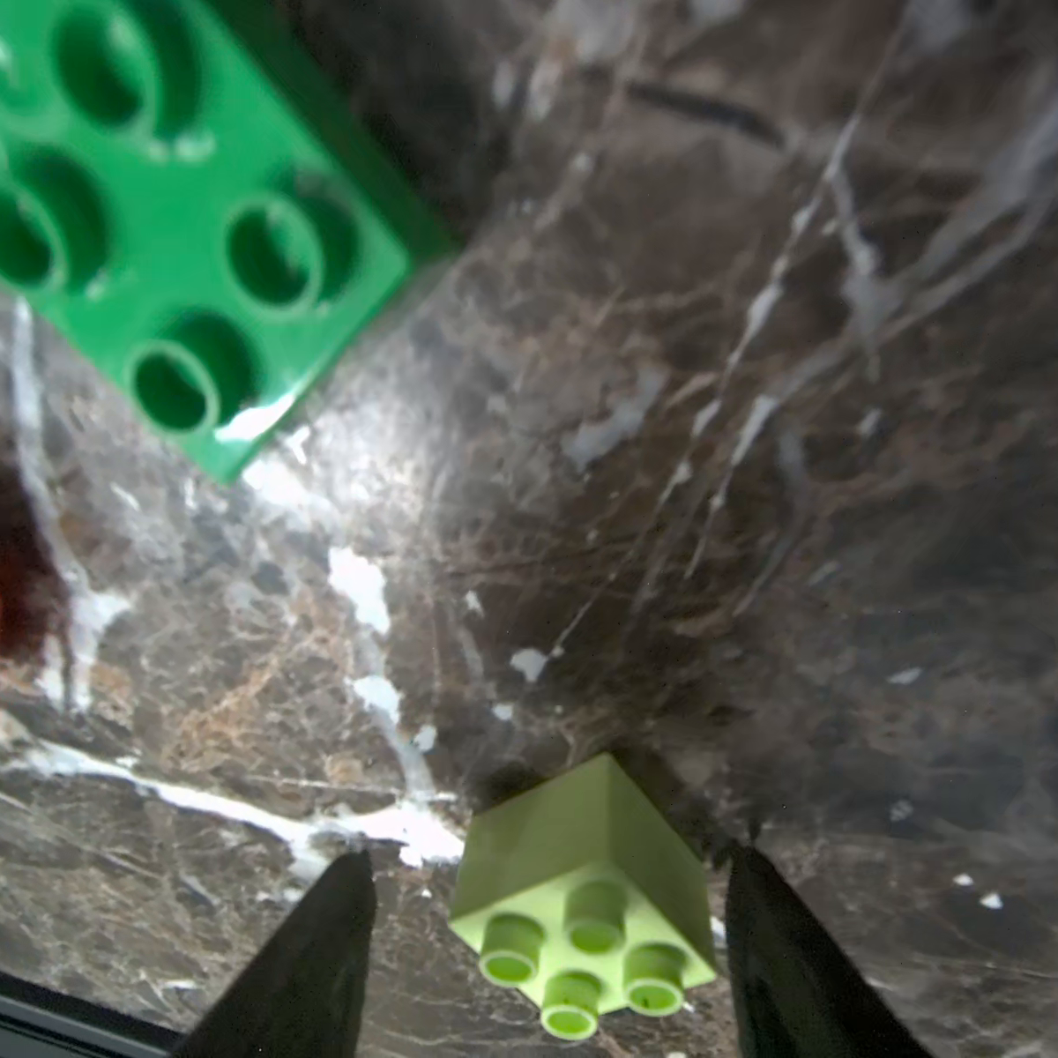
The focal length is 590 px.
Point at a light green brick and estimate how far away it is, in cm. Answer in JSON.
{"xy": [580, 879], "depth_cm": 8.7}
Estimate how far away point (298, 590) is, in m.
0.09
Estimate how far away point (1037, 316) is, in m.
0.07
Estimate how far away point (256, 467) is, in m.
0.08
